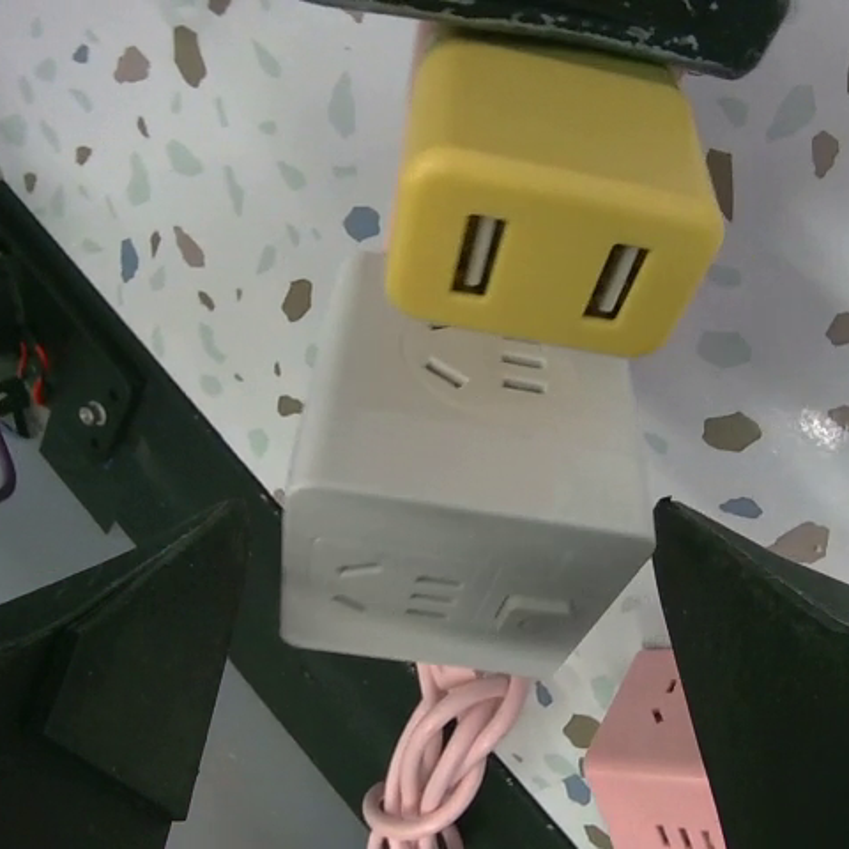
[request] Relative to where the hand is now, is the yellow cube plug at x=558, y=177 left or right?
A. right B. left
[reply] A
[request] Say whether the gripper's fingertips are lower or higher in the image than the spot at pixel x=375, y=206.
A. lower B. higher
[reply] A
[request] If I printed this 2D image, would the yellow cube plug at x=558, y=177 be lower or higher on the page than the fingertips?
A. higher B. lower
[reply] A
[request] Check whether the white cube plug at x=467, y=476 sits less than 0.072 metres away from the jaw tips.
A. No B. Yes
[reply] B
